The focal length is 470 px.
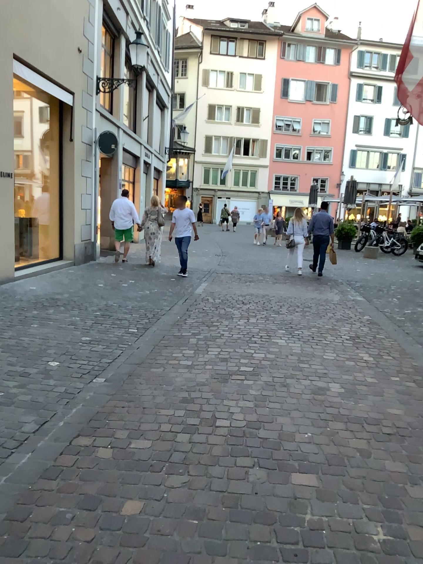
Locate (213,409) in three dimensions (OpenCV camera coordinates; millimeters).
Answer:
(20, 896, 3139)

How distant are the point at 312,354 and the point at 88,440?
243 centimetres

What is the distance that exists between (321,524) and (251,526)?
307 millimetres

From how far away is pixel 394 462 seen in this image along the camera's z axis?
254cm

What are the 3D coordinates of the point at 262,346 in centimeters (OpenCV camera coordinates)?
(51, 69, 466)

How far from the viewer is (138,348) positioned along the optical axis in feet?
14.8

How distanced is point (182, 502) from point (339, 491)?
0.75 m

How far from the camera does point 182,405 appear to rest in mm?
3207

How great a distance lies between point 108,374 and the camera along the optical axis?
3.80 meters

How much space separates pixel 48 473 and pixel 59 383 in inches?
49.3

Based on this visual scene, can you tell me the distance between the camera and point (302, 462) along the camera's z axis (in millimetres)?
2500

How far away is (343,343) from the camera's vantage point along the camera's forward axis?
192 inches

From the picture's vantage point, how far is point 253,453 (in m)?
2.57

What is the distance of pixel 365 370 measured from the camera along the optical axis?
411 centimetres

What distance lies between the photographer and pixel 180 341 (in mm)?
4734

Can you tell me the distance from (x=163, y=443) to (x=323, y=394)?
1.38 meters

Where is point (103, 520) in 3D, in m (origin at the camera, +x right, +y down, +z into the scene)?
(-0.45, 1.04, 2.00)
